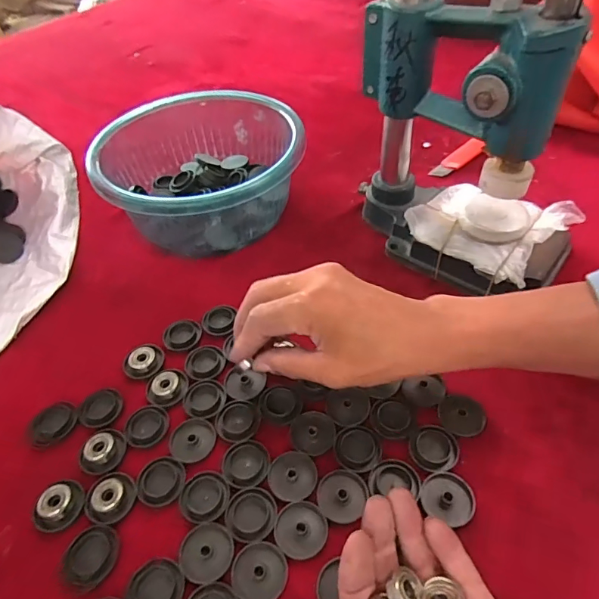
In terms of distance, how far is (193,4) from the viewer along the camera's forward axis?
39.64 inches

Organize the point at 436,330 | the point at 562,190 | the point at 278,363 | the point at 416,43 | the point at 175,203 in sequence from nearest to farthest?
the point at 436,330 < the point at 278,363 < the point at 416,43 < the point at 175,203 < the point at 562,190

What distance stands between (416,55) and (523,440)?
29.8cm

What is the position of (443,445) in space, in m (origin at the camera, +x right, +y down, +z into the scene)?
(0.100, 0.101, 0.314)

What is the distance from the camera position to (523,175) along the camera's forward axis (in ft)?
1.190

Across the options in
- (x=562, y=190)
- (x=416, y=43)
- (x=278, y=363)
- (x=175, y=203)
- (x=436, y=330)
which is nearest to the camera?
(x=436, y=330)

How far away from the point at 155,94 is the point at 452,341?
67.0 centimetres

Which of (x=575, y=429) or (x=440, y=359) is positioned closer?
(x=440, y=359)

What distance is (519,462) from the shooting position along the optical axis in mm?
305

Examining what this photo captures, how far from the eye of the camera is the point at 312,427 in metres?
0.326

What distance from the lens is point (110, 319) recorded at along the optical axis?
41.2cm

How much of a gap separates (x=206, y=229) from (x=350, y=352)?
0.251 m

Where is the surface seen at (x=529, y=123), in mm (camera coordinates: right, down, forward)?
(165, -126, 323)

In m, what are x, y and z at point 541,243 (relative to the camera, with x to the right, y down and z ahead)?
(0.216, -0.050, 0.402)

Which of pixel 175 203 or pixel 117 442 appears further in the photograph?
pixel 175 203

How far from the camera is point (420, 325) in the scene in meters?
0.276

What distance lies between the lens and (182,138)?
541 millimetres

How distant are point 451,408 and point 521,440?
0.164 feet

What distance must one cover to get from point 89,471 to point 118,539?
5.3cm

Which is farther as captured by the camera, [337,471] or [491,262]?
[491,262]

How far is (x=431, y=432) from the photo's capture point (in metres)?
0.320

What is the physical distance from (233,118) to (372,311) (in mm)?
361

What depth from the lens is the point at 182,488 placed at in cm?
30.8
